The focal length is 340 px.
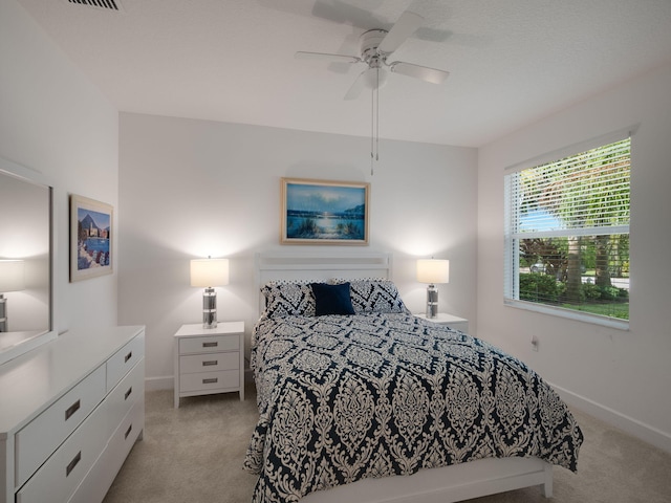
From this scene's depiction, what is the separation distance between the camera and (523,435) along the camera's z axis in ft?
5.81

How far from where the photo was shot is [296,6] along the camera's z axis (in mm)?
1784

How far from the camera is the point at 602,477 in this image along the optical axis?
199 cm

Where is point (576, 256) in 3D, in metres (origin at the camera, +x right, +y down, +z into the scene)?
(2.17, 0.04, 3.04)

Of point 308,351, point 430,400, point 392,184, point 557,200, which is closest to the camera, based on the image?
point 430,400

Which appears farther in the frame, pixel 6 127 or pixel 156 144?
pixel 156 144

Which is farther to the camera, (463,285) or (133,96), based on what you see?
(463,285)

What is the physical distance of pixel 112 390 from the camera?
1.81m

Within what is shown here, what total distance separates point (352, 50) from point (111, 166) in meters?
2.36

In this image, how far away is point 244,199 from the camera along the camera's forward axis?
3.48 m

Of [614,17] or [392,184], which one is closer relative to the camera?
[614,17]

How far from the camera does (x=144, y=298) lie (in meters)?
3.25

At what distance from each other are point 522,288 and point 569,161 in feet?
4.43

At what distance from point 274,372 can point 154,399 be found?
1.88 meters

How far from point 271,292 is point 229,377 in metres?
0.82

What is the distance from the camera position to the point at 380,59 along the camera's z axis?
2.10 m

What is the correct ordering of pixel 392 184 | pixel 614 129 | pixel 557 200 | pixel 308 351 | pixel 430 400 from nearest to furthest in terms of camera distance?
pixel 430 400 < pixel 308 351 < pixel 614 129 < pixel 557 200 < pixel 392 184

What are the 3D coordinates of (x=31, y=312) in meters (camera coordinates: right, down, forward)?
(-1.62, 0.33, 1.79)

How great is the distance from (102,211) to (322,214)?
6.61ft

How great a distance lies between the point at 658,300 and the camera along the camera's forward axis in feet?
7.73

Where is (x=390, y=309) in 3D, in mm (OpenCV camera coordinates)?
(545, 576, 3328)

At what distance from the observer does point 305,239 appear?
3643 millimetres

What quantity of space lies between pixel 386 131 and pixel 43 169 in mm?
2964
